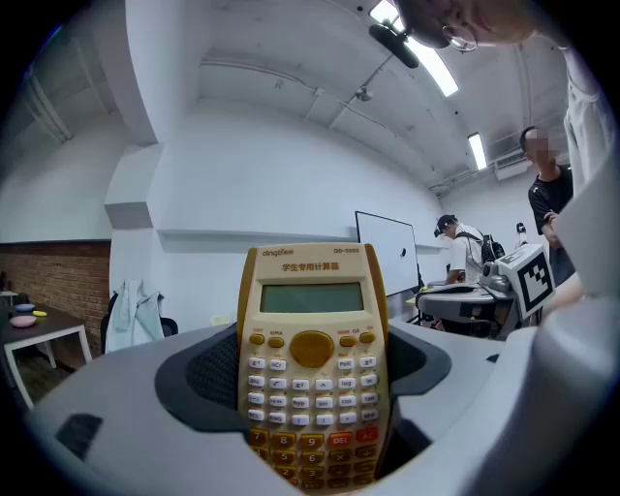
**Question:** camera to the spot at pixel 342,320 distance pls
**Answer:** The depth is 8.5 cm.

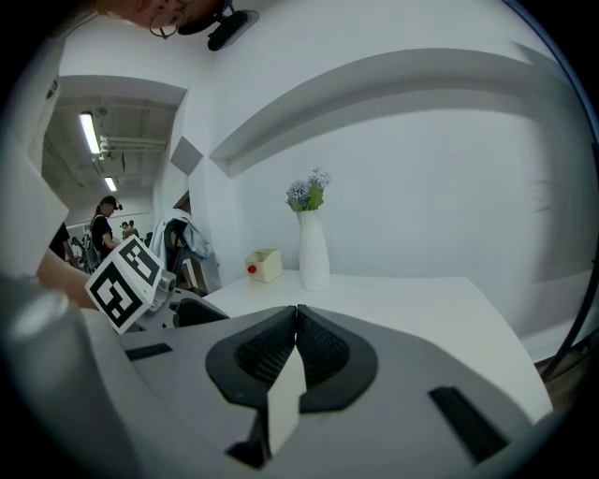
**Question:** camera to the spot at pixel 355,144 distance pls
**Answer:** The depth is 48.2 cm.

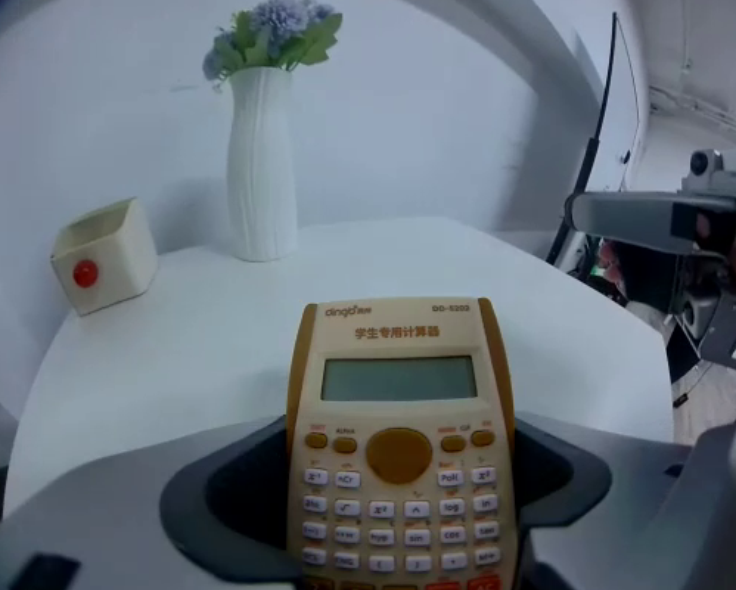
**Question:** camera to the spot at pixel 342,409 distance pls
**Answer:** The depth is 9.4 cm.

